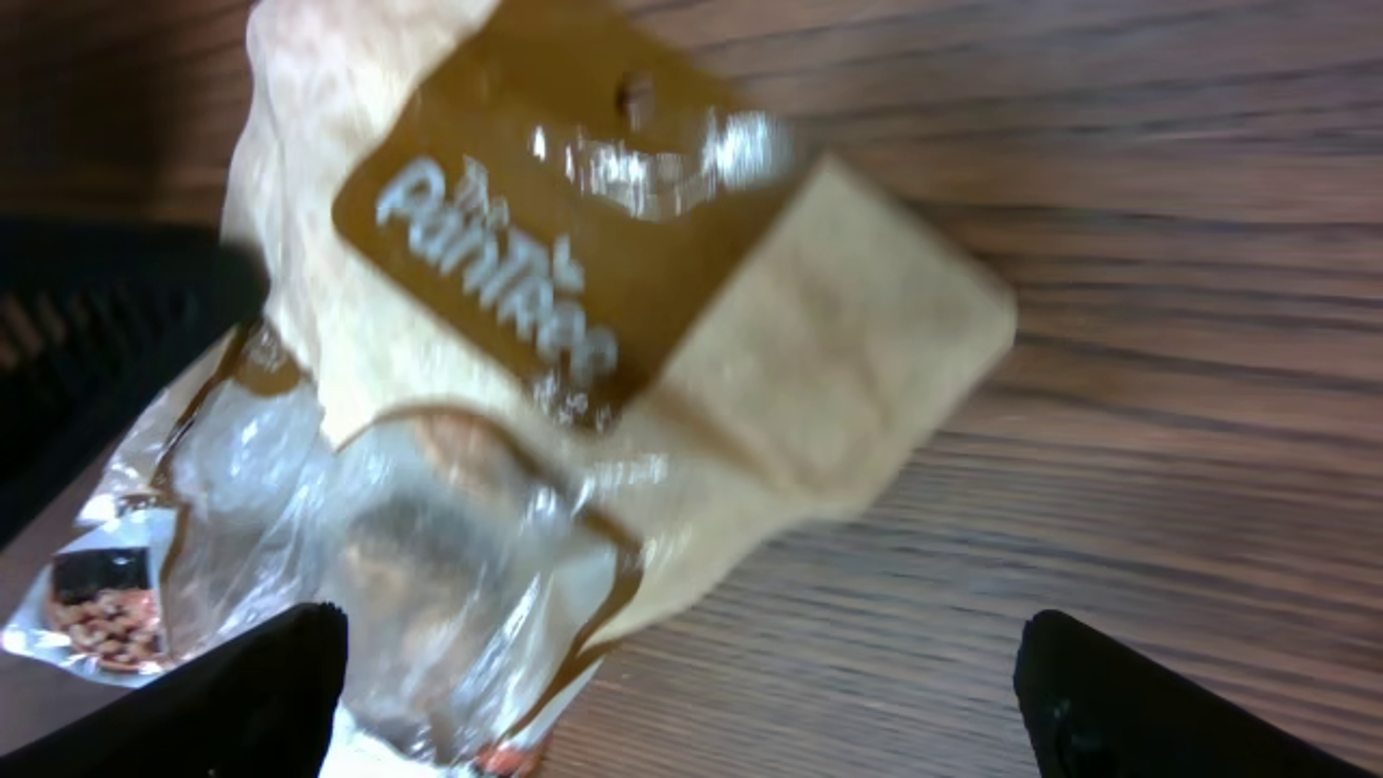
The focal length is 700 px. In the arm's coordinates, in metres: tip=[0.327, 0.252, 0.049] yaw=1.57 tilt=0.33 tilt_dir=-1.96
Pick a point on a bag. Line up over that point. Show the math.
Bag: at (539, 282)
Spot straight below the gripper: (757, 499)
Gap right in the picture ≈ -0.041 m
Gap up in the picture ≈ 0.041 m
Picture right, in the arm's axes = (cos(yaw), sin(yaw)) = (cos(1.57), sin(1.57)) = (0.001, 1.000)
Picture up, in the arm's axes = (-sin(yaw), cos(yaw)) = (-1.000, 0.001)
Move = gap right × picture right + gap up × picture up = -0.041 × (0.001, 1.000) + 0.041 × (-1.000, 0.001) = (-0.041, -0.041) m
New position = tip + move = (0.327, 0.252) + (-0.041, -0.041) = (0.286, 0.211) m
Length of the move = √((-0.041)² + (-0.041)²) = 0.058 m
Already lined up (within 0.02 m)? 0.058 ≥ 0.02, so no
